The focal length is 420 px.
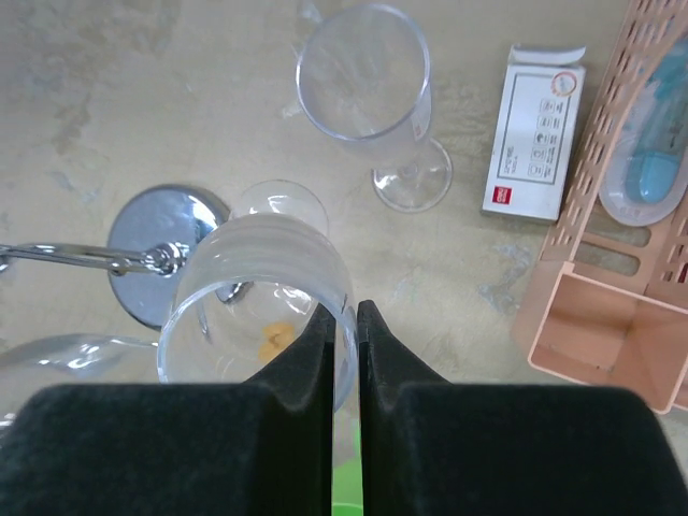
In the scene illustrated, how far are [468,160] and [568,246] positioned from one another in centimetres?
12.3

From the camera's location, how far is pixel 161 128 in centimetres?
42.3

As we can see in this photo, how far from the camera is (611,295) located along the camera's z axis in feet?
1.07

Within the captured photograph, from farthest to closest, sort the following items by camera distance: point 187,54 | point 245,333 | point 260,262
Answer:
point 187,54 → point 245,333 → point 260,262

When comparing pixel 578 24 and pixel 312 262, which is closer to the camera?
pixel 312 262

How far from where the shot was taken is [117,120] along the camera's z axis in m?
0.43

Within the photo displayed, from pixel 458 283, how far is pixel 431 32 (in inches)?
8.53

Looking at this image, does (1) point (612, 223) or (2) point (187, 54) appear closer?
(1) point (612, 223)

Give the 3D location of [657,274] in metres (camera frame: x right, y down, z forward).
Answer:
(0.230, 0.008, 0.313)

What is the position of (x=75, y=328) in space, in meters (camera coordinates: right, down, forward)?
(-0.299, 0.070, 0.454)

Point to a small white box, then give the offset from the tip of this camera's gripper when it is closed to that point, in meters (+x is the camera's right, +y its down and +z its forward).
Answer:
[538, 131], offset (0.139, -0.113, 0.159)

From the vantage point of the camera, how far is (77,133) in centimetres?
44.7

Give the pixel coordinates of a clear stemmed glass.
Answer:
(371,92)

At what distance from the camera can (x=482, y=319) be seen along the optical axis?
356 millimetres

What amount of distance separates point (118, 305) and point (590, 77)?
0.49 meters

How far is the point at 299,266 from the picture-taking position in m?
0.12

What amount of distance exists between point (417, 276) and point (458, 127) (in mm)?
132

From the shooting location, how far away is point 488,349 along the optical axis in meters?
0.35

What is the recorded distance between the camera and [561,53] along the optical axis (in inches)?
12.14
